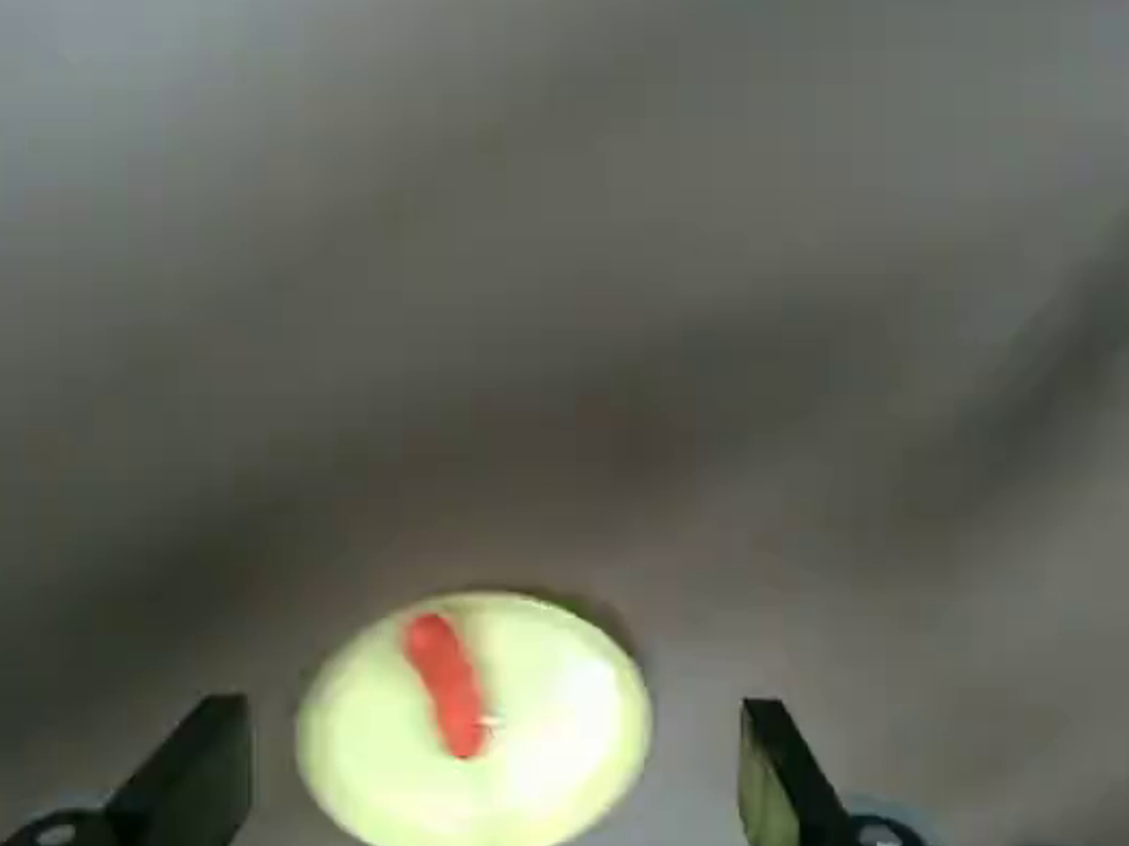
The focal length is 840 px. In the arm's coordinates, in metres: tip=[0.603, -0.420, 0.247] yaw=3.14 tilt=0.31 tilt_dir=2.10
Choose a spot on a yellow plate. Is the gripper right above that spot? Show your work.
Yellow plate: at (531, 763)
Going straight down, the gripper lands at: (446, 348)
Error right in the picture: about 0.034 m
Error up in the picture: about -0.246 m
Picture right, in the arm's axes = (cos(yaw), sin(yaw)) = (cos(3.14), sin(3.14)) = (-1.000, 0.002)
Picture up, in the arm's axes = (-sin(yaw), cos(yaw)) = (-0.002, -1.000)
Move = error right * picture right + error up * picture up = 0.034 * (-1.000, 0.002) + (-0.246) * (-0.002, -1.000) = (-0.034, 0.246) m
New position = tip + move = (0.603, -0.420) + (-0.034, 0.246) = (0.569, -0.174) m
Distance to move = sqrt((-0.034)^2 + 0.246^2) = 0.248 m
Lined up (within 0.02 m)? 0.248 >= 0.02, so no
